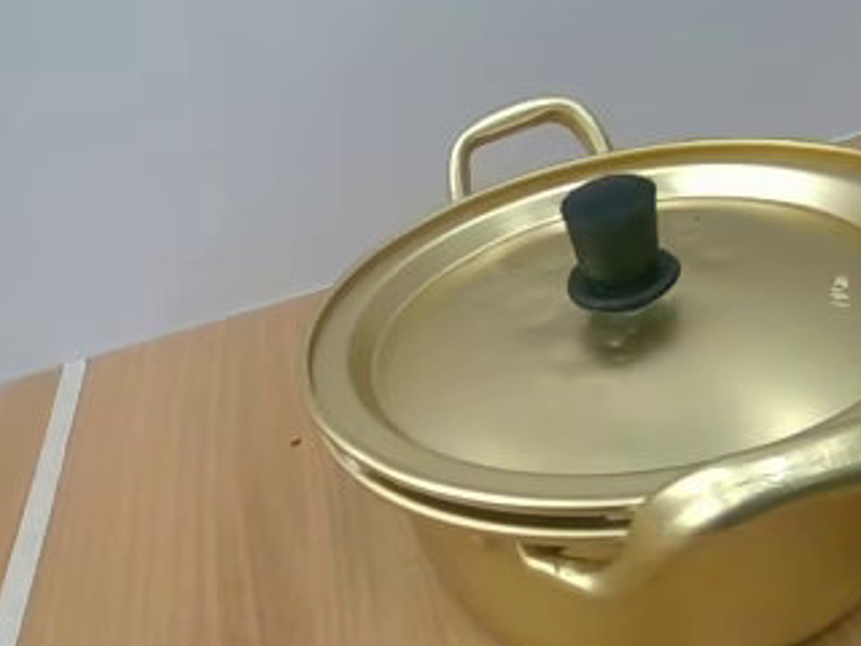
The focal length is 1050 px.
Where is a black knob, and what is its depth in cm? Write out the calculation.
Position in the image: (614, 243)
Opposite edges: (611, 175), (628, 311)
Size in the image = √((628 − 611)² + (311 − 175)²) = 137 px
True size ≈ 3.3 cm
Depth = focal length × true size ÷ size in the image = 1050 × 3.3 ÷ 137 = 25.3 cm
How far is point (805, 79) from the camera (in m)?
0.437
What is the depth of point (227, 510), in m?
0.365
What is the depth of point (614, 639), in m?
0.239
